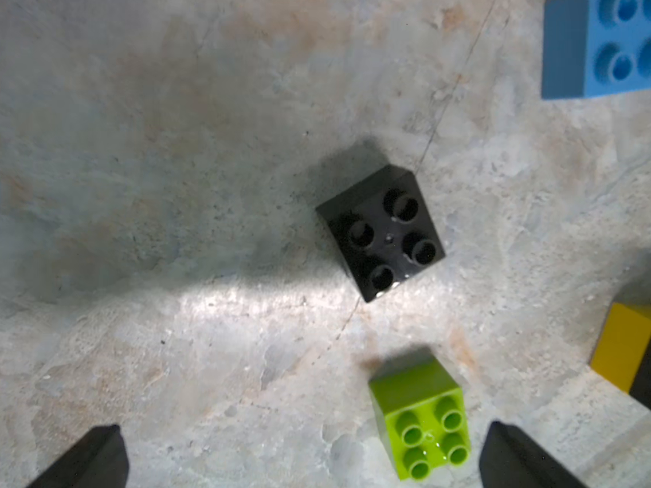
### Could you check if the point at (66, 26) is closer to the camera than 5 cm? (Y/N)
N

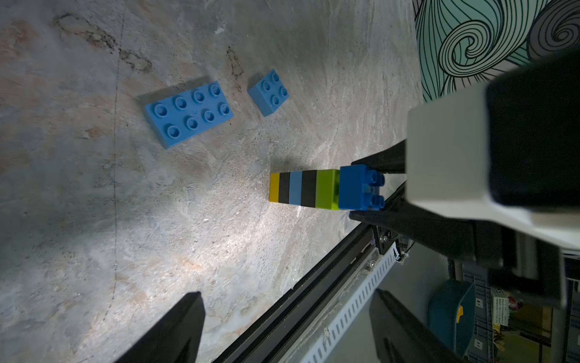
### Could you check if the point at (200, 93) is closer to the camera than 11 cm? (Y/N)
N

